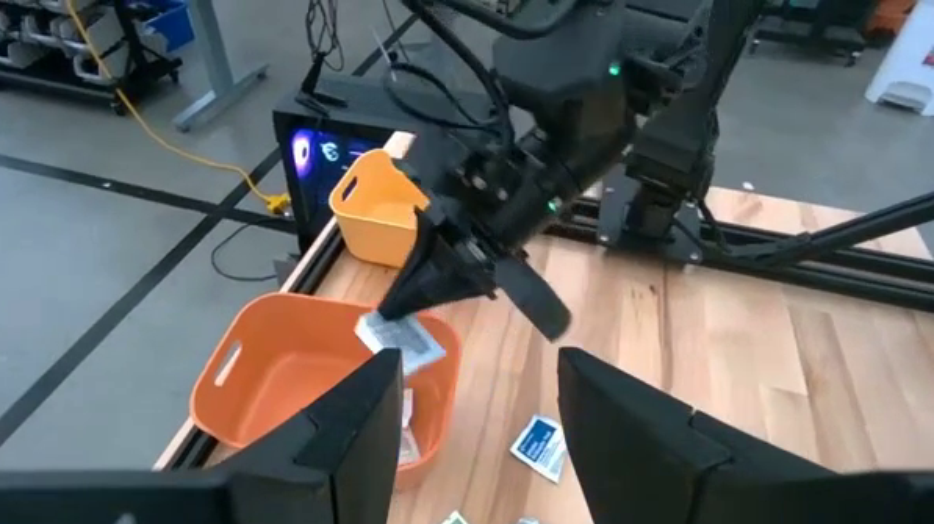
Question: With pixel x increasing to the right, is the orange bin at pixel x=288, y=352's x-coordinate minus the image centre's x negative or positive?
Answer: negative

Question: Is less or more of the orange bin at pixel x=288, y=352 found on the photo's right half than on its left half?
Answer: less

